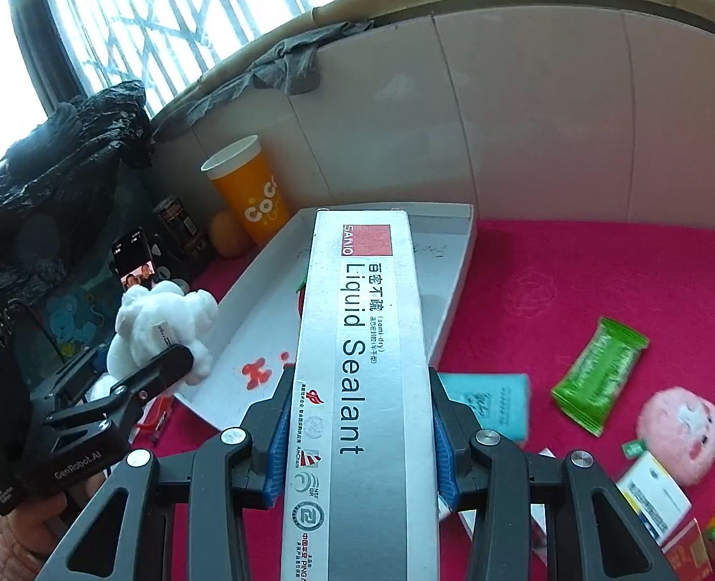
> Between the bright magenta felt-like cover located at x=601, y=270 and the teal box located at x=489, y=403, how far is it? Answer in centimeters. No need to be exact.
Just about 19 centimeters.
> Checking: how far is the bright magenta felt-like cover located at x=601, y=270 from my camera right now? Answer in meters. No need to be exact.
The depth is 0.26 meters.
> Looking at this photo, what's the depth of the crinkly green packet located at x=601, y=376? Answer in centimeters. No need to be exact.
The crinkly green packet located at x=601, y=376 sits about 18 centimeters away.
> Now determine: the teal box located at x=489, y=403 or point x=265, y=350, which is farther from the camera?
point x=265, y=350
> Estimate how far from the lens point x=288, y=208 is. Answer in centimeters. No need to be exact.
Approximately 48 centimeters.
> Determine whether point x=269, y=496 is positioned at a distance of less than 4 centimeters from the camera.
no
